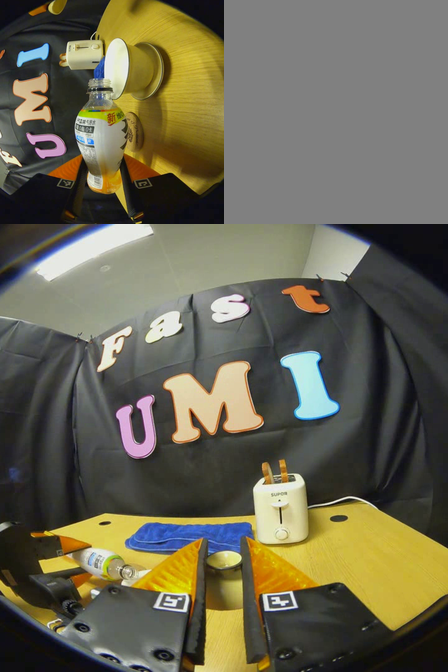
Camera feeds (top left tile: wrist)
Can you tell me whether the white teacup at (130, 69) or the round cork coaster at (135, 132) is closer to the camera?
The white teacup.
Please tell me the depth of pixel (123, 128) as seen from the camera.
9.1 centimetres.
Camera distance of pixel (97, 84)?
9.7 centimetres.
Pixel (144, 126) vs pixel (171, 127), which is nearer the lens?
Pixel (171, 127).
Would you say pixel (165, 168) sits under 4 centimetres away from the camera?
Nope.
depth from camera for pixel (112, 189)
10.4 centimetres.
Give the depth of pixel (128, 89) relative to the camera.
10.1 centimetres.
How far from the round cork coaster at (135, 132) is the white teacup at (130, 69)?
13.5 centimetres.
